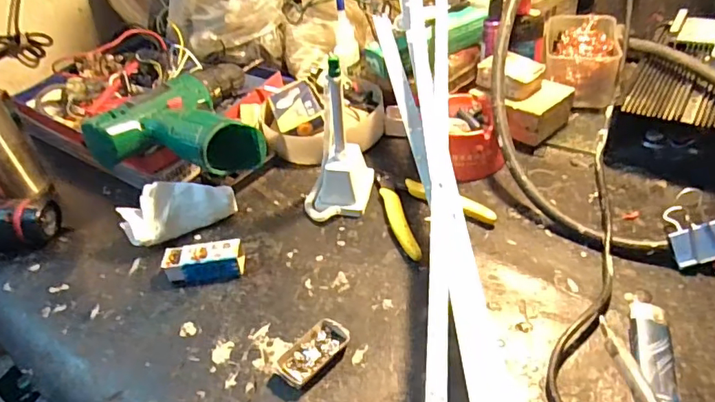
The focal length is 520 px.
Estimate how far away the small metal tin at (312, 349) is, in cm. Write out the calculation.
Opposite edges: (283, 379), (342, 325)
True span ≈ 5.4 cm
Apparent span = √((342 - 283)² + (379 - 325)²) = 80 px
Depth = focal length · true span / apparent span = 520 · 5.4 / 80 = 35.1 cm
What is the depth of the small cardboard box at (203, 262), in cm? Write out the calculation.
Opposite edges: (161, 268), (245, 257)
True span ≈ 6.8 cm
Apparent span = √((245 - 161)² + (268 - 257)²) = 85 px
Depth = focal length · true span / apparent span = 520 · 6.8 / 85 = 41.6 cm
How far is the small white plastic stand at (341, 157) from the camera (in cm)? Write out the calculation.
Opposite edges: (338, 58), (311, 219)
True span ≈ 14.0 cm
Apparent span = √((338 - 311)² + (219 - 58)²) = 163 px
Depth = focal length · true span / apparent span = 520 · 14.0 / 163 = 44.7 cm
